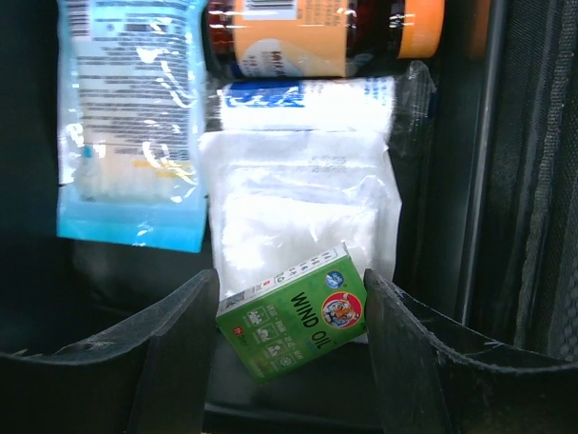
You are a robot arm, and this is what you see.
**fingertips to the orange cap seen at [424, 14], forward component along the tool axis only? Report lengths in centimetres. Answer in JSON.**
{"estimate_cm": 8.4}

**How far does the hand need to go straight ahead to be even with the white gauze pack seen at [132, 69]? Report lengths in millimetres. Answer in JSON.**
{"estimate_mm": 105}

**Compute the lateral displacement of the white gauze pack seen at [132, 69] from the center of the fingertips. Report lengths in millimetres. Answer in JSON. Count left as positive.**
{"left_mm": 83}

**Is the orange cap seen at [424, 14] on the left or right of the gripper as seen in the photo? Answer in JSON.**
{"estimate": "right"}

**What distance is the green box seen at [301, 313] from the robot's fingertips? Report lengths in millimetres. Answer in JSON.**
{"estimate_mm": 18}

